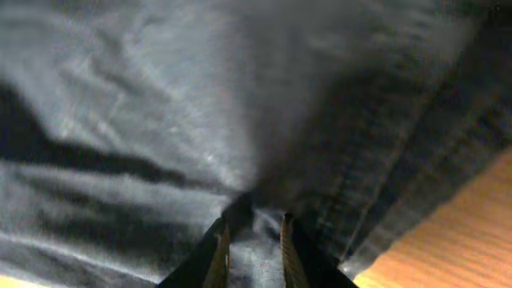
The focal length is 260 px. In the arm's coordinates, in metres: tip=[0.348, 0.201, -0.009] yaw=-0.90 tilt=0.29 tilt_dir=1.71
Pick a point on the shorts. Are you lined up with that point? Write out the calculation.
Shorts: pixel (161, 120)
Going straight down, the gripper lands at: (255, 232)
Offset right in the picture ≈ -0.040 m
Offset up in the picture ≈ 0.040 m
Picture right, in the arm's axes = (cos(yaw), sin(yaw)) = (cos(-0.90), sin(-0.90)) = (0.622, -0.783)
Picture up, in the arm's axes = (-sin(yaw), cos(yaw)) = (0.783, 0.622)
Move = offset right · picture right + offset up · picture up = -0.040 · (0.622, -0.783) + 0.040 · (0.783, 0.622) = (0.006, 0.056) m
Goal = tip + move = (0.348, 0.201) + (0.006, 0.056) = (0.354, 0.257) m
Distance to move = √(0.006² + 0.056²) = 0.056 m
Lined up (within 0.02 m)? 0.056 ≥ 0.02, so no
